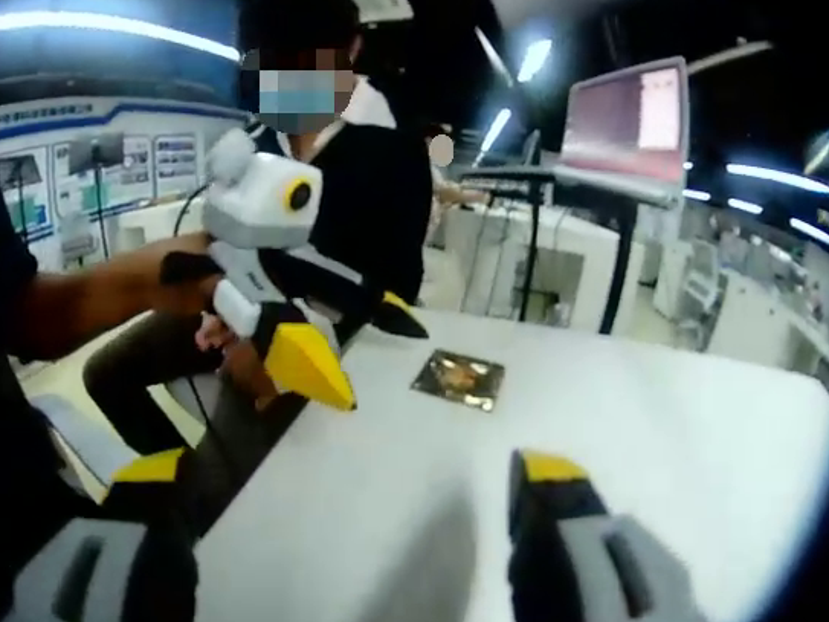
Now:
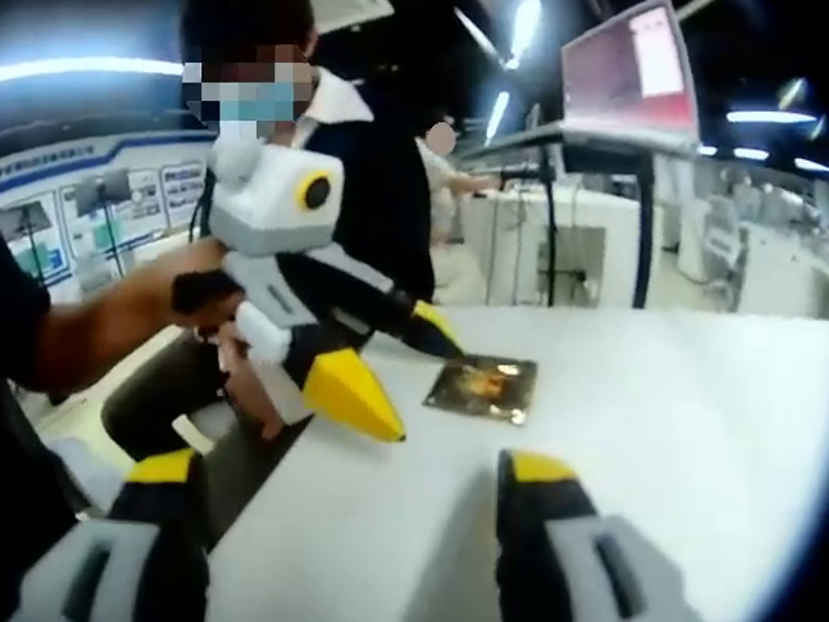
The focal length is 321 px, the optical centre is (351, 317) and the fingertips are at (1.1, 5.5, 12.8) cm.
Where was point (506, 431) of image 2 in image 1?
[477, 417]
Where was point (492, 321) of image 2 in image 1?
[465, 326]
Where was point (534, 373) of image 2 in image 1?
[502, 374]
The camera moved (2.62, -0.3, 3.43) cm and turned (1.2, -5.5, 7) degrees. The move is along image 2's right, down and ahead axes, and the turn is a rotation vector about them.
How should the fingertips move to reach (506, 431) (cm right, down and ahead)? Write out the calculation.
Match in image 1: (477, 417)
Lens distortion: too large to triangulate
Estimated depth: about 14.9 cm
Right of the camera: about 8.2 cm
Down from the camera: about 6.1 cm
From the fingertips = (right, down, depth) - fingertips = (8.2, 6.1, 14.9) - (1.1, 5.5, 12.8) = (7.1, 0.6, 2.1) cm
Between the fingers? no
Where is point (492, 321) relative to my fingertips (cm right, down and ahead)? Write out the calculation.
Match in image 1: (465, 326)
Lens distortion: too large to triangulate
Estimated depth: about 26.7 cm
Right of the camera: about 12.5 cm
Down from the camera: about 0.4 cm
From the fingertips = (right, down, depth) - fingertips = (12.5, 0.4, 26.7) - (1.1, 5.5, 12.8) = (11.4, -5.1, 13.9) cm
Between the fingers? no
